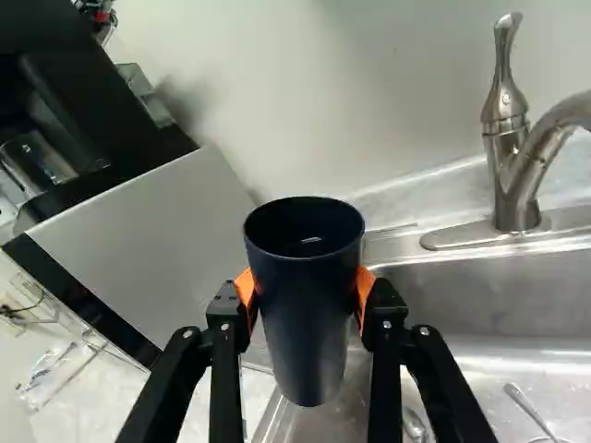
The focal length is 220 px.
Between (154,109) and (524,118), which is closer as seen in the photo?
(524,118)

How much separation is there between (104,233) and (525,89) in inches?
25.32

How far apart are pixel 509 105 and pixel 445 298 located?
294mm

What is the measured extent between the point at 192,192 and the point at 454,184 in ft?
1.605

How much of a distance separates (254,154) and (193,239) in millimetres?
266

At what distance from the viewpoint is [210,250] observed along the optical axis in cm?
43.2

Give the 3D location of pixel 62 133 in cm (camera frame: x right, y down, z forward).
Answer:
(-37.9, -15.0, 33.4)

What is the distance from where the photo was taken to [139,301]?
327 mm

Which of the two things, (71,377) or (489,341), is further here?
(71,377)

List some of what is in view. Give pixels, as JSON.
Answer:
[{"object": "dark cup", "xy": [302, 323]}]

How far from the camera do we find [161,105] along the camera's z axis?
0.471m

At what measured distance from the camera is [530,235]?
0.298 meters

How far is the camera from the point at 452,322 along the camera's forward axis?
1.297ft

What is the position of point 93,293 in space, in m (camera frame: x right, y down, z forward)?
(-0.277, 0.084, 0.285)

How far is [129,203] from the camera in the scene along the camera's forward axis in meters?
0.339

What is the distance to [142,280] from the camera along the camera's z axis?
13.18 inches

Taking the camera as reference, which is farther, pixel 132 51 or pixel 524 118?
pixel 132 51

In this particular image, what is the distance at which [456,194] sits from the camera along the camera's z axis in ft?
1.330
